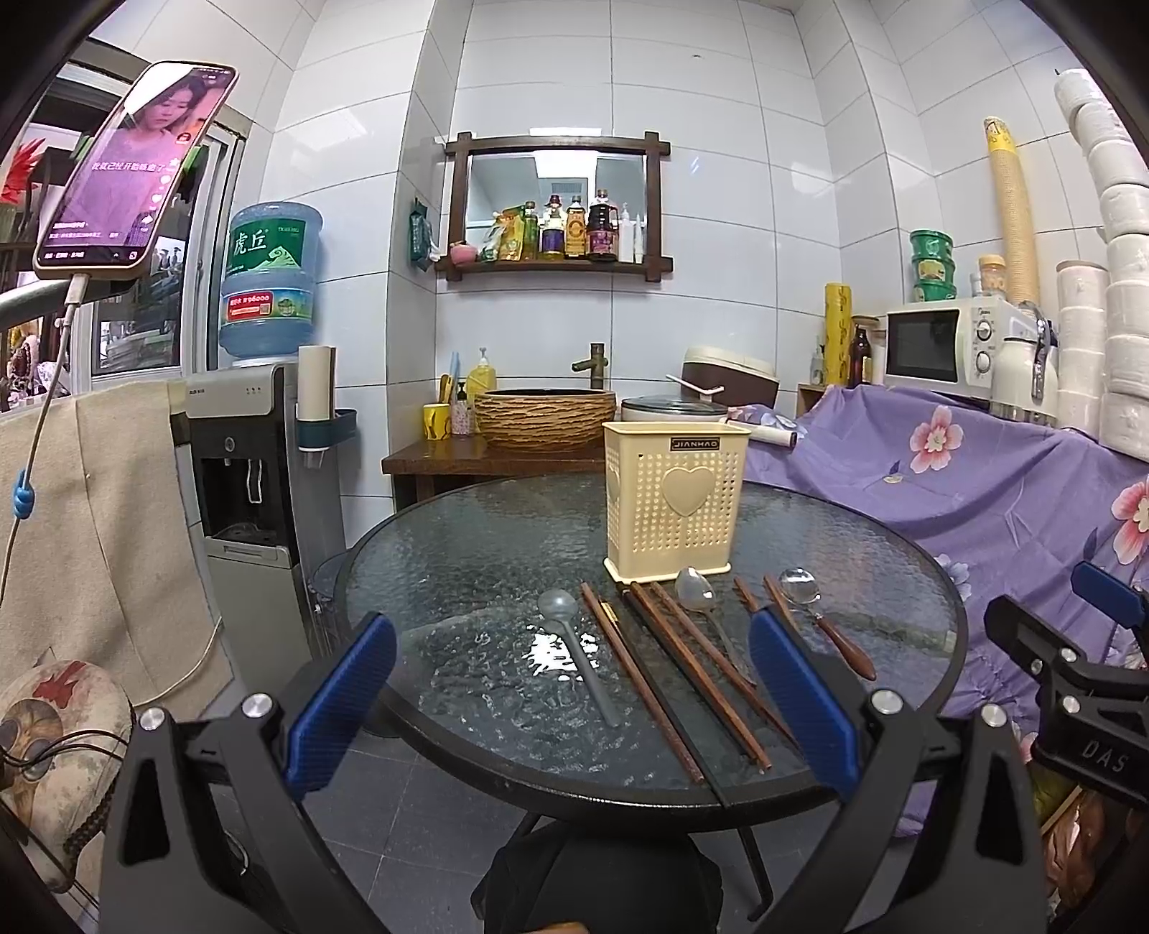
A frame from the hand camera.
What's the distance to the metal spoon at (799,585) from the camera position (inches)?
15.3 in from the camera.
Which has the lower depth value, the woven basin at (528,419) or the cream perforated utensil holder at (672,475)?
Should be the cream perforated utensil holder.
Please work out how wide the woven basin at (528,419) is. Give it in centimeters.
roughly 15.0 cm
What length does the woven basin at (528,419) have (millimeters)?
That's around 351 mm.
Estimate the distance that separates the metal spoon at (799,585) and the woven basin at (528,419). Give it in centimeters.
Looks like 78.1 cm.
